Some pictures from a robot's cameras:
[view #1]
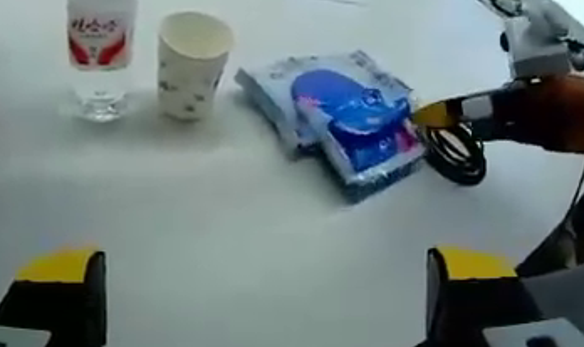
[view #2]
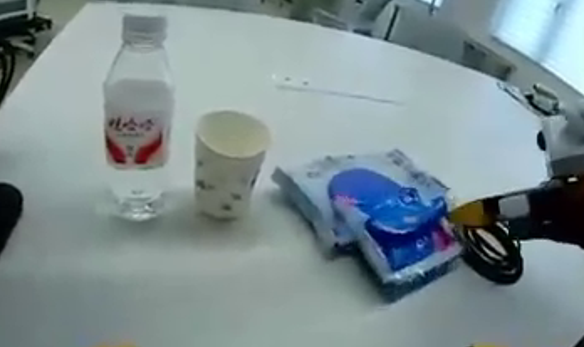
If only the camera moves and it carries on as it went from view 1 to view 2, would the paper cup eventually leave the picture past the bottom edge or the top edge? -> the bottom edge
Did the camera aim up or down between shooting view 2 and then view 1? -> down
